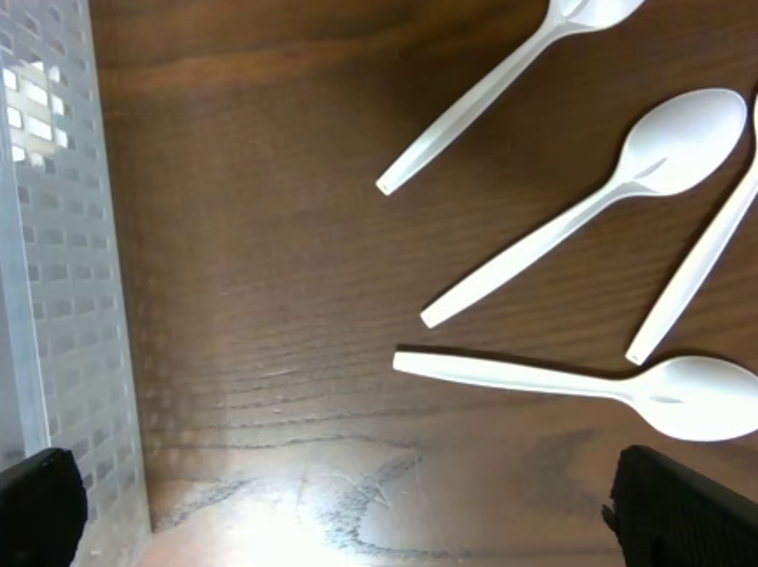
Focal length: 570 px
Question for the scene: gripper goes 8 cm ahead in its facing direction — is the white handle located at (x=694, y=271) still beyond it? Yes.
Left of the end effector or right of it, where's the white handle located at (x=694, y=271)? right
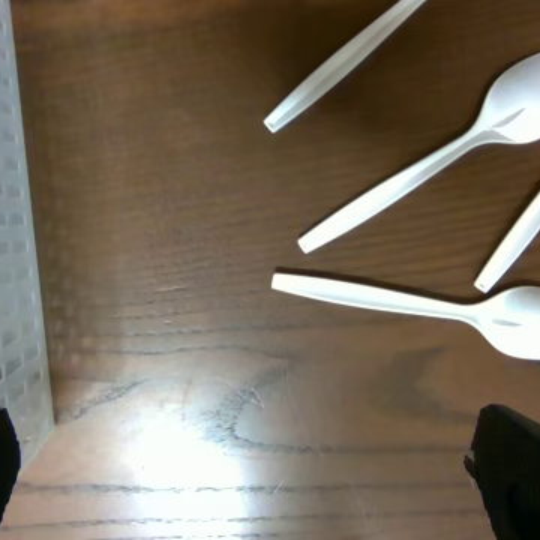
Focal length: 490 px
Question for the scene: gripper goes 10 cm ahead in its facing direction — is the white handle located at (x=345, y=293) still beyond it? Yes.
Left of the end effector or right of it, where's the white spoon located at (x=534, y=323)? right
